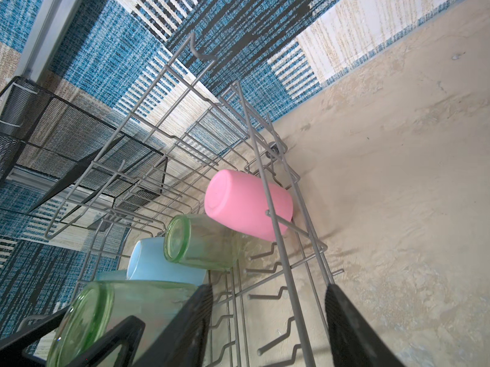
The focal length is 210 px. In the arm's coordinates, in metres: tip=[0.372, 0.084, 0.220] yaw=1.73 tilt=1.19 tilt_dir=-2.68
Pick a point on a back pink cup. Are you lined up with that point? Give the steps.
Back pink cup: pixel (235, 203)
Going straight down, the gripper lands at: (377, 322)
Error right in the picture ≈ -0.088 m
Error up in the picture ≈ 0.105 m
Picture right, in the arm's axes = (cos(yaw), sin(yaw)) = (cos(1.73), sin(1.73)) = (-0.159, 0.987)
Picture up, in the arm's axes = (-sin(yaw), cos(yaw)) = (-0.987, -0.159)
Move = error right × picture right + error up × picture up = -0.088 × (-0.159, 0.987) + 0.105 × (-0.987, -0.159) = (-0.090, -0.104) m
New position = tip + move = (0.372, 0.084) + (-0.090, -0.104) = (0.282, -0.020) m
Distance to move = √((-0.090)² + (-0.104)²) = 0.138 m
Lined up (within 0.02 m)? 0.138 ≥ 0.02, so no
